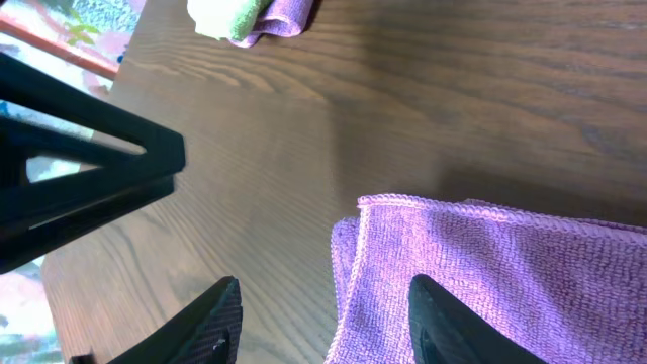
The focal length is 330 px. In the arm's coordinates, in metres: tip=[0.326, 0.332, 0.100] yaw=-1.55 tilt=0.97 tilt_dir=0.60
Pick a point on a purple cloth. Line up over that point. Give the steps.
Purple cloth: at (544, 272)
Spot straight below the gripper: (446, 298)
Offset right in the image ~ 0.049 m
Offset up in the image ~ 0.010 m
Image right, in the arm's axes = (cos(yaw), sin(yaw)) = (cos(-1.55), sin(-1.55)) = (0.021, -1.000)
Image up, in the arm's axes = (-sin(yaw), cos(yaw)) = (1.000, 0.021)
Move = offset right * image right + offset up * image up = 0.049 * (0.021, -1.000) + 0.010 * (1.000, 0.021) = (0.011, -0.049) m
Goal = tip + move = (0.326, 0.332) + (0.011, -0.049) = (0.337, 0.283) m
Length of the move = sqrt(0.011**2 + (-0.049)**2) = 0.050 m
Lined up before the move (within 0.02 m)? 0.050 >= 0.02, so no
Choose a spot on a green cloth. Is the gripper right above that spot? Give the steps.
Green cloth: at (223, 16)
Spot straight below the gripper: (446, 298)
Offset right in the image ~ -0.157 m
Offset up in the image ~ 0.246 m
Image right, in the arm's axes = (cos(yaw), sin(yaw)) = (cos(-1.55), sin(-1.55)) = (0.021, -1.000)
Image up, in the arm's axes = (-sin(yaw), cos(yaw)) = (1.000, 0.021)
Move = offset right * image right + offset up * image up = -0.157 * (0.021, -1.000) + 0.246 * (1.000, 0.021) = (0.243, 0.162) m
Goal = tip + move = (0.326, 0.332) + (0.243, 0.162) = (0.569, 0.494) m
Length of the move = sqrt(0.243**2 + 0.162**2) = 0.292 m
Lined up (within 0.02 m)? 0.292 >= 0.02, so no
